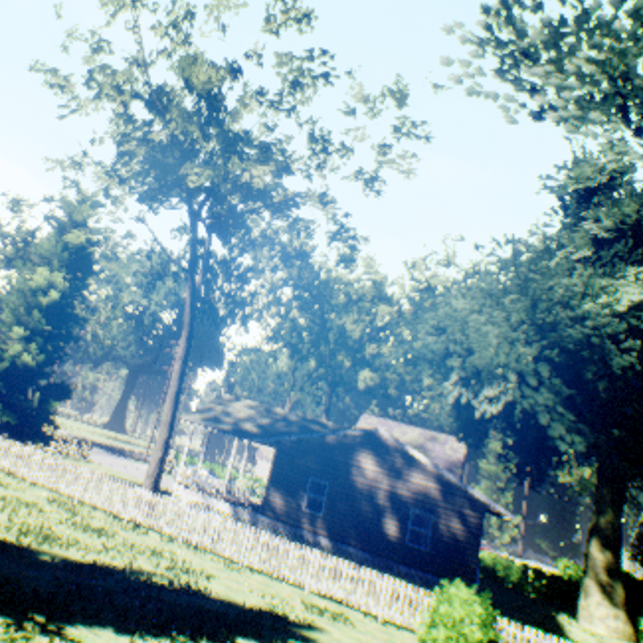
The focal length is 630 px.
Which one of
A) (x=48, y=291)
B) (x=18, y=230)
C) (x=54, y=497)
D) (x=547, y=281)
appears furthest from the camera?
(x=18, y=230)

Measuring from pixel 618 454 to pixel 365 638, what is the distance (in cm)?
1984

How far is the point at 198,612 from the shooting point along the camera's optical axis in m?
16.7

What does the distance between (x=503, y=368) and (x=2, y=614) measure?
31013mm

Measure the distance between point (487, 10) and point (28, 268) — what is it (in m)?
31.2

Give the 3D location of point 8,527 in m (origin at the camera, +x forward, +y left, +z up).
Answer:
(18.17, 9.01, -5.74)

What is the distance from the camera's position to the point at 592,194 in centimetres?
3782

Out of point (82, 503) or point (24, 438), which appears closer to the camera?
point (82, 503)

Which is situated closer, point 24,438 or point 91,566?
point 91,566

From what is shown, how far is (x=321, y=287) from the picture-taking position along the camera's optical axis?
5589 cm

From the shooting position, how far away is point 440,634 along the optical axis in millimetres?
13491

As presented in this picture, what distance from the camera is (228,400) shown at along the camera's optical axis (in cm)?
4087

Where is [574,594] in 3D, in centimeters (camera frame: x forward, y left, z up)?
(5412, -1719, -1853)

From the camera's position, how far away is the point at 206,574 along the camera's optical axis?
21052 mm

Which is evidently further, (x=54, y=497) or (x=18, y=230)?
(x=18, y=230)

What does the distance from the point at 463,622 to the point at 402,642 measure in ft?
17.8

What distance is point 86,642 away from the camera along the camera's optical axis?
40.0 ft

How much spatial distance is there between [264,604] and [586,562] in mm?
25531

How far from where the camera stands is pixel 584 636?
121ft

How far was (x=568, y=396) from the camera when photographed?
120ft

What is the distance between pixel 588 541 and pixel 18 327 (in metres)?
33.5

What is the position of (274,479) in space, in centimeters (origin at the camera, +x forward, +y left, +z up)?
(3503, 284, -779)

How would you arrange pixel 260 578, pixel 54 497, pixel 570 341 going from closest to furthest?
pixel 260 578, pixel 54 497, pixel 570 341
